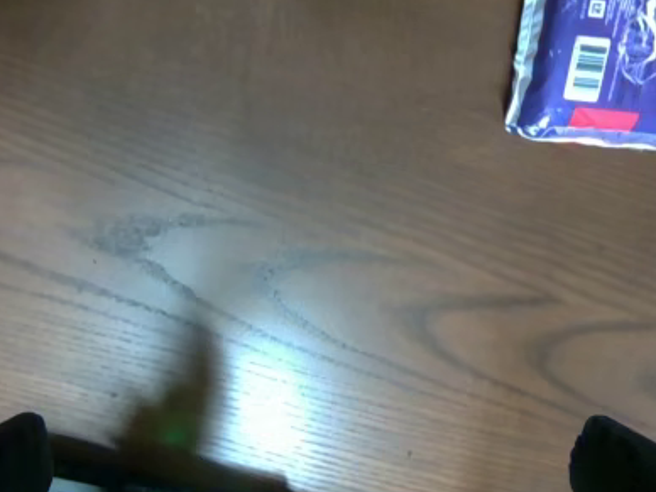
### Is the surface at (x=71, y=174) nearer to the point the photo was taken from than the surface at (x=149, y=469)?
Yes.

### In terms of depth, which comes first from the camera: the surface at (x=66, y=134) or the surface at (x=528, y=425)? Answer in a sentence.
The surface at (x=66, y=134) sits closer.

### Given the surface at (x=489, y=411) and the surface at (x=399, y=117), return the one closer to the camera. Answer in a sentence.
The surface at (x=399, y=117) is nearer.

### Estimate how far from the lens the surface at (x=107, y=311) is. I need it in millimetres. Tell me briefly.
Approximately 364 mm.

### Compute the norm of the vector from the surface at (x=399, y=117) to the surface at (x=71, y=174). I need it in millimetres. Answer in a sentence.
It comes to 211 mm.

